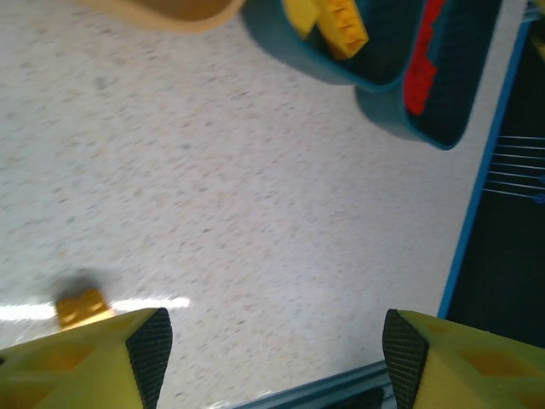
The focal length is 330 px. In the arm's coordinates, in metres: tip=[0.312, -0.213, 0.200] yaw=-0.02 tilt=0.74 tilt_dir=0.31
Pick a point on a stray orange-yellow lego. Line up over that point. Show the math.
Stray orange-yellow lego: pixel (82, 307)
Going straight down, the gripper lands at: (105, 202)
Offset right in the picture ≈ -0.027 m
Offset up in the picture ≈ -0.066 m
Picture right, in the arm's axes = (cos(yaw), sin(yaw)) = (cos(-0.02), sin(-0.02)) = (1.000, -0.020)
Picture up, in the arm's axes = (-sin(yaw), cos(yaw)) = (0.020, 1.000)
Move = offset right × picture right + offset up × picture up = -0.027 × (1.000, -0.020) + (-0.066) × (0.020, 1.000) = (-0.028, -0.065) m
Goal = tip + move = (0.312, -0.213) + (-0.028, -0.065) = (0.284, -0.278) m
Length of the move = √((-0.028)² + (-0.065)²) = 0.071 m
Lined up before moving (within 0.02 m)? 0.071 ≥ 0.02, so no
